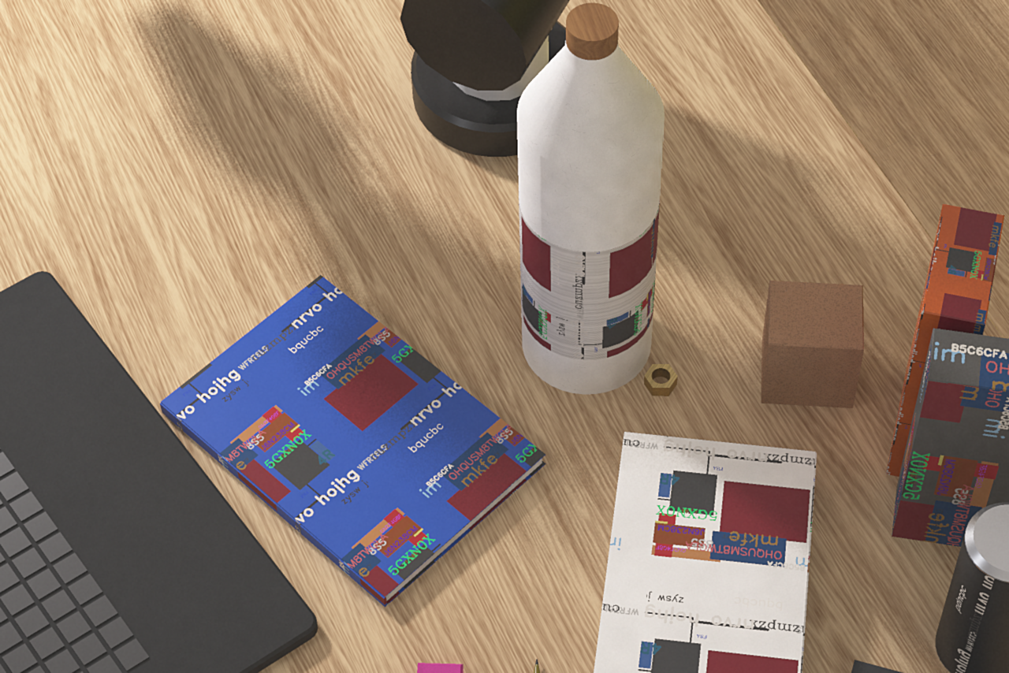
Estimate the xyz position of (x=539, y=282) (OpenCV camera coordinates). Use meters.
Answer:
(0.022, -0.034, 1.425)

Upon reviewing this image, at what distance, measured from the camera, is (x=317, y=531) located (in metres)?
1.43

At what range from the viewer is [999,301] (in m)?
2.39

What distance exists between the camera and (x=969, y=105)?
2550mm

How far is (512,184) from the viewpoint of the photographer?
161.1 centimetres

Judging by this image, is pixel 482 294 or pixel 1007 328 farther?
pixel 1007 328

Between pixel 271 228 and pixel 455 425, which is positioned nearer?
pixel 455 425

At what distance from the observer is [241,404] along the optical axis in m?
1.49

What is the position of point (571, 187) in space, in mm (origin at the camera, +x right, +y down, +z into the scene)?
(40, -88, 1330)

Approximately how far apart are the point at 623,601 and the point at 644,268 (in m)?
0.21

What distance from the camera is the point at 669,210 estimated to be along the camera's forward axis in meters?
1.59

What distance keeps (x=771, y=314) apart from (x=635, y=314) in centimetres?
8.8

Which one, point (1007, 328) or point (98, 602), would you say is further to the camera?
point (1007, 328)

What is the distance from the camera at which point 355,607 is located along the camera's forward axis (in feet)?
4.63

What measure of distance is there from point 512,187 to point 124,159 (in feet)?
0.93

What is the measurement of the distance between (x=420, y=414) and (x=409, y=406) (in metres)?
0.01

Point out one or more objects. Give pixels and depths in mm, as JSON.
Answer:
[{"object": "nut", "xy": [663, 373], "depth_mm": 1506}, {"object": "book", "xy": [353, 438], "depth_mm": 1471}]

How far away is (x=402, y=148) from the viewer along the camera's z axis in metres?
1.63
